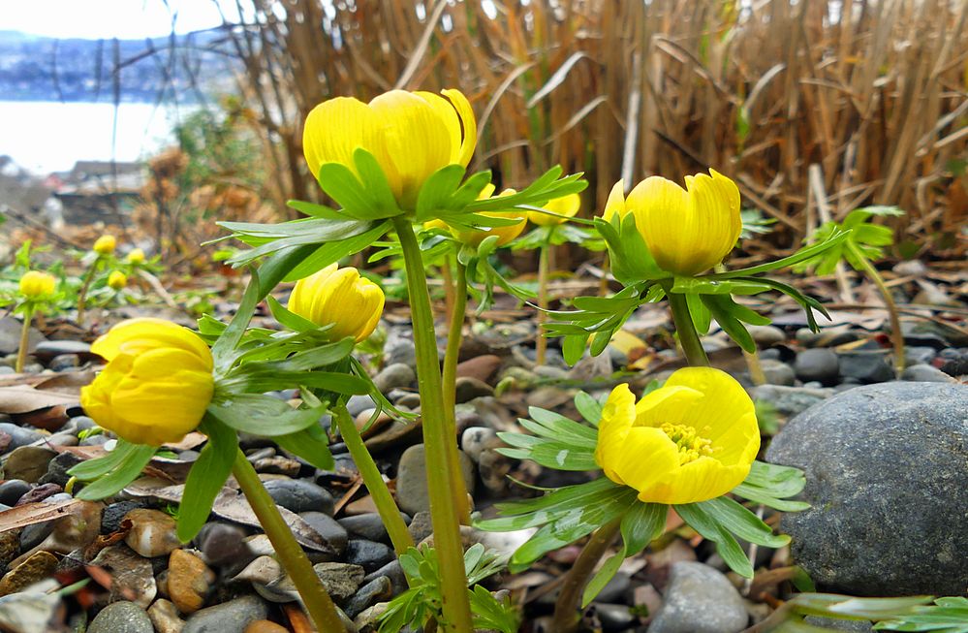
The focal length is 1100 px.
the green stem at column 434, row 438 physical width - 0.004 meters.
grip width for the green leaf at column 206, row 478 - 0.006 meters.
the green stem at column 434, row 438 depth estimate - 0.171 meters.
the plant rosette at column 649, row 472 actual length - 0.053 meters.
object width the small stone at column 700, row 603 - 0.016 meters.
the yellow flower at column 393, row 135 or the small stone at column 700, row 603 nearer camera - The yellow flower.
